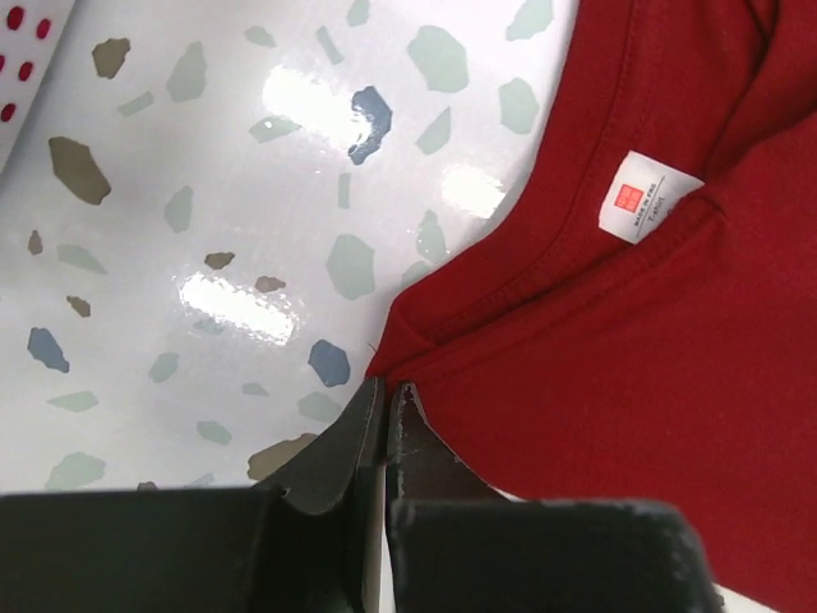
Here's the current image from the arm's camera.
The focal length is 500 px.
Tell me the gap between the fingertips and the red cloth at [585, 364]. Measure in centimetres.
6 centimetres
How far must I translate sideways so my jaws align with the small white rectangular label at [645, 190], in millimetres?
75 millimetres to the right
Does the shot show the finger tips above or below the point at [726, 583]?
above
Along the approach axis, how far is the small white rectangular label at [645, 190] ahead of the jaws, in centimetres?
4 centimetres
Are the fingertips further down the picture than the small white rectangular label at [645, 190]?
yes
